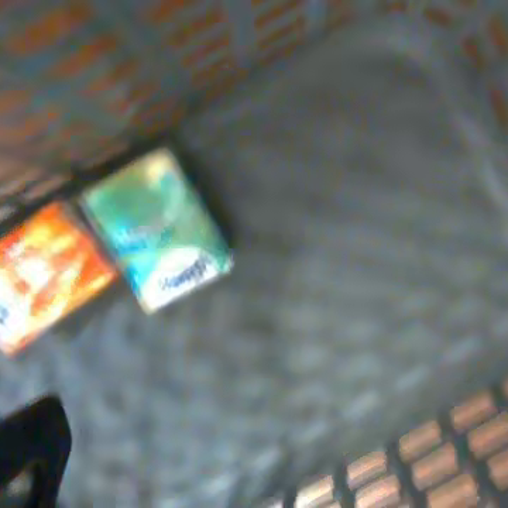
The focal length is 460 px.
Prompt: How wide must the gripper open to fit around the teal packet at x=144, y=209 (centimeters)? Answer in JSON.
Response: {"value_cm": 5.5}

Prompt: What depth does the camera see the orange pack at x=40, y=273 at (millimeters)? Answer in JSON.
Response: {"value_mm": 247}

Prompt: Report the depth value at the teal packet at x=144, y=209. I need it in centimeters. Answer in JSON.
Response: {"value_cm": 24.3}

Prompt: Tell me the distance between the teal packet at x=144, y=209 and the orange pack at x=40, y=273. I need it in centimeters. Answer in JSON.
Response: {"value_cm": 6.7}

